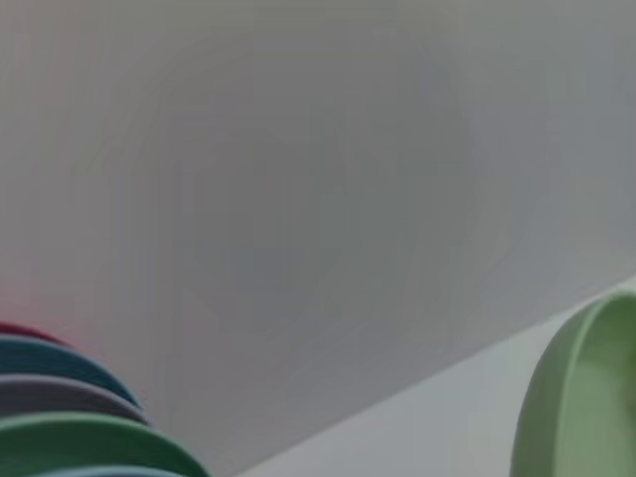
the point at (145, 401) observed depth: 383 millimetres
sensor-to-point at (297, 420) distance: 478 millimetres
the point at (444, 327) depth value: 568 millimetres
